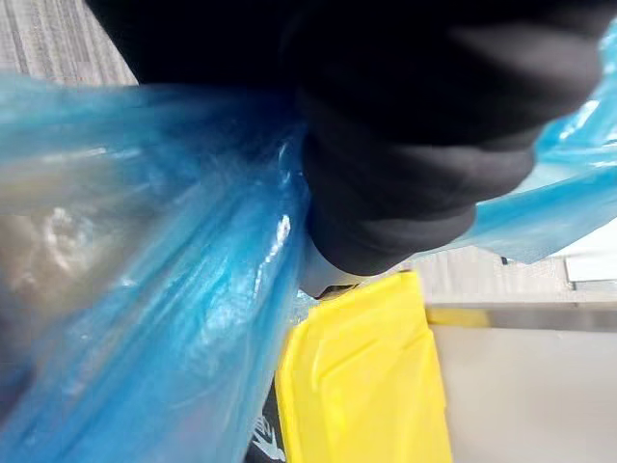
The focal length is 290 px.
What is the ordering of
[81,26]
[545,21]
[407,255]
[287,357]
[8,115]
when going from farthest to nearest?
[81,26], [287,357], [8,115], [407,255], [545,21]

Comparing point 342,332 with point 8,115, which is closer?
point 8,115

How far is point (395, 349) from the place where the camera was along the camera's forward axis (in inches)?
16.58

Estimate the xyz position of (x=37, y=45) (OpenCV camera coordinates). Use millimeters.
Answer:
(-482, -335, 493)

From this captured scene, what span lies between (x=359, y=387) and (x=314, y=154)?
356 millimetres

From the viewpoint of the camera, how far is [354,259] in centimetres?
7.9

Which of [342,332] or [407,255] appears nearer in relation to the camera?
[407,255]

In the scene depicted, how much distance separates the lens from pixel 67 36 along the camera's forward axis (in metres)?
0.525

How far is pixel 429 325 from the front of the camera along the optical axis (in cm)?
52.6

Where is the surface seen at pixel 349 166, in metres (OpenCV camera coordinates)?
(0.007, -0.015, 0.061)

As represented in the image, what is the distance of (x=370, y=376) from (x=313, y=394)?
0.097 meters

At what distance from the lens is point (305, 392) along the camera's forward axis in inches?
12.10

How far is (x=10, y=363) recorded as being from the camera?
93 millimetres

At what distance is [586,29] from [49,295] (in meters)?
0.148

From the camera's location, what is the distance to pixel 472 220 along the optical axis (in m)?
0.071

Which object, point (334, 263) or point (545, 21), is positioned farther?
point (334, 263)

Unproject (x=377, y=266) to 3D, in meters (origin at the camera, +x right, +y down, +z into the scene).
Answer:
(0.017, 0.007, 0.082)

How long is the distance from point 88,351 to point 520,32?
0.130m

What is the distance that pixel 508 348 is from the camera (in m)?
0.458

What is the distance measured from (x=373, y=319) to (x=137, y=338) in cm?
34.0

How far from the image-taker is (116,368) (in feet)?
0.305

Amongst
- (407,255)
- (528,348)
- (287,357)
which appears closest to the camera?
(407,255)

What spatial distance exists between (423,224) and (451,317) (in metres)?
0.504
